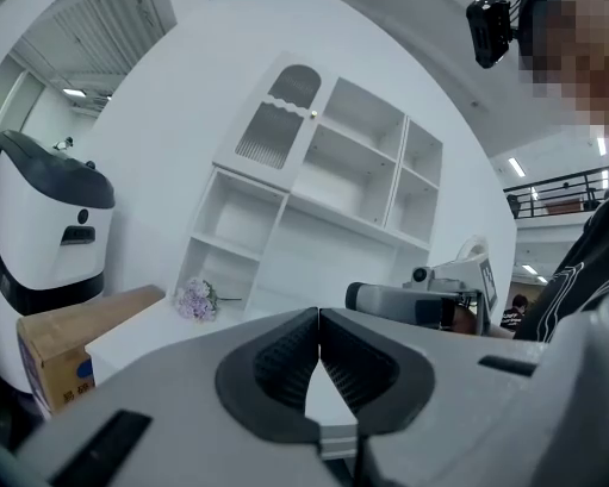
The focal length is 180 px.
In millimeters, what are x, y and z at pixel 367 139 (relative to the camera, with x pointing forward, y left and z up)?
(916, -371, 608)

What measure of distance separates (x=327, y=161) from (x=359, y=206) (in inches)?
11.66

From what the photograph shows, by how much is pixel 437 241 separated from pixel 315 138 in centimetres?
104.6

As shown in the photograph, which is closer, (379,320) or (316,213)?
(379,320)

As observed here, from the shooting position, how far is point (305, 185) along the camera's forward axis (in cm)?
86.6

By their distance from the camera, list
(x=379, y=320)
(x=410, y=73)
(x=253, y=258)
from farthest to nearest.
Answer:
1. (x=410, y=73)
2. (x=253, y=258)
3. (x=379, y=320)

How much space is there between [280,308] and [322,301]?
21.1 centimetres

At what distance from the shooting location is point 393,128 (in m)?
0.784

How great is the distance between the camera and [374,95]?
0.670 meters

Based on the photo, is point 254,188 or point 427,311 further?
point 254,188

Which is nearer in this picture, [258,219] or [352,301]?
[352,301]

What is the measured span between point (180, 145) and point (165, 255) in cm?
55.6

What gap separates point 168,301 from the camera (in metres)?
0.533

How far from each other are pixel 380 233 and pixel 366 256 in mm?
217

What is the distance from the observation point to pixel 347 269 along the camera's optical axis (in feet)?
3.046

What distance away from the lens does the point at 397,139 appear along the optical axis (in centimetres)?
72.8

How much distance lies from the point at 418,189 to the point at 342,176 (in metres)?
0.418

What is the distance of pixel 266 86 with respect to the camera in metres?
0.566

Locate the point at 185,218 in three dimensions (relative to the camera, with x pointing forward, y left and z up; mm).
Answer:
(776, 572, 109)

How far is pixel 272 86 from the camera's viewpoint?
1.869 ft

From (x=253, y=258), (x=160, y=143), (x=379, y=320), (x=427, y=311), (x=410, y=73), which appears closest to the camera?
(x=379, y=320)

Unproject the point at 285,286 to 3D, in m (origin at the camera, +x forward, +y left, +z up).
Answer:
(0.870, 0.093, -0.209)

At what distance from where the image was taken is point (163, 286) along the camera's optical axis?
30.05 inches
